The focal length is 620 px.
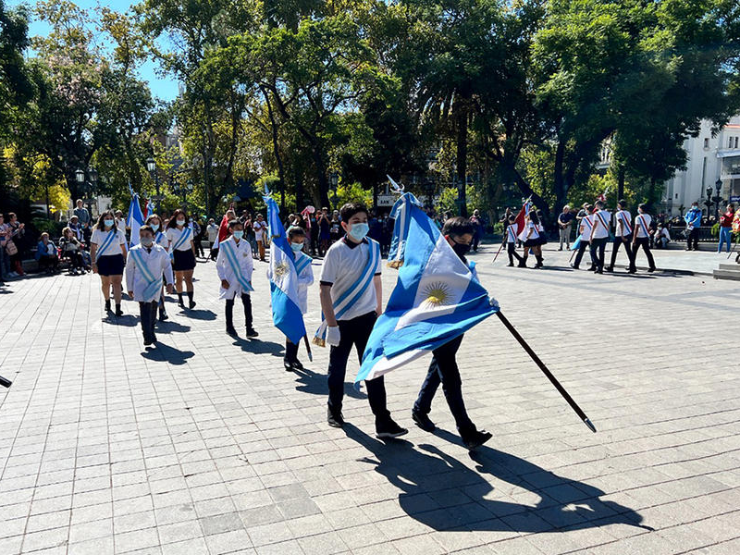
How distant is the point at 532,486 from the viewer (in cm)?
405

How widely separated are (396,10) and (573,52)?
11.0 metres

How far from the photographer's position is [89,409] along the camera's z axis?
225 inches

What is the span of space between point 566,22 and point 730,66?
8958 mm

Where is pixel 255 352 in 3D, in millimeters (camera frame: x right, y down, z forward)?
(-1480, 976, 8055)

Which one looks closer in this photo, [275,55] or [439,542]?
[439,542]

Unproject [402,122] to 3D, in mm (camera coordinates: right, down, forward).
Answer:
(1916, -9071, 36568)

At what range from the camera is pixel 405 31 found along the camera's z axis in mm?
37885

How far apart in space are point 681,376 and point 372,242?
12.2 feet

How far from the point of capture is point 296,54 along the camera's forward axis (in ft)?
93.1

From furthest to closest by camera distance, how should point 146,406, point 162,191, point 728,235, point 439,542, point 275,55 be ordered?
point 162,191, point 275,55, point 728,235, point 146,406, point 439,542

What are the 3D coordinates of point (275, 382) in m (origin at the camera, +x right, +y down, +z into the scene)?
(-1.00, 1.11, 6.59)

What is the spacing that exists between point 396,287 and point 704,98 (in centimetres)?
3408

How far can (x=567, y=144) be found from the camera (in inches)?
1743

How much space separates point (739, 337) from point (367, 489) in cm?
674

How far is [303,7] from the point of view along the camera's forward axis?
34351 millimetres

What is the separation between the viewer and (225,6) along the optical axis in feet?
112

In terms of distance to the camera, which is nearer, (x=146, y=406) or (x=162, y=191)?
(x=146, y=406)

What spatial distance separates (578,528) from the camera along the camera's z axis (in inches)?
138

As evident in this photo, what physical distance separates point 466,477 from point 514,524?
2.09ft

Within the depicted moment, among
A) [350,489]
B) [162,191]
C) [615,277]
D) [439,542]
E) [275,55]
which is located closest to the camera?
[439,542]

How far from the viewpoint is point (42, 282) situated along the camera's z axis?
55.9ft

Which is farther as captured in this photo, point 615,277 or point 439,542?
point 615,277
